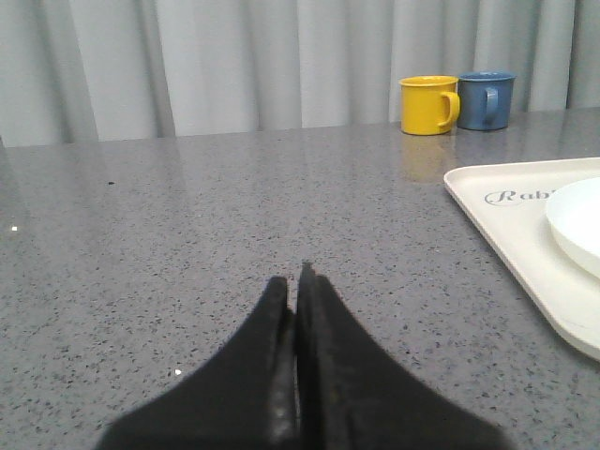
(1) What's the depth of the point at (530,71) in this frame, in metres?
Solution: 0.700
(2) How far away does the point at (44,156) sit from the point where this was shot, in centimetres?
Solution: 66.6
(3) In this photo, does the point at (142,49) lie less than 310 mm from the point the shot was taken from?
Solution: no
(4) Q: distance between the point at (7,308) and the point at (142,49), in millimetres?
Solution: 481
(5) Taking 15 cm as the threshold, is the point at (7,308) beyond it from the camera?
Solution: yes
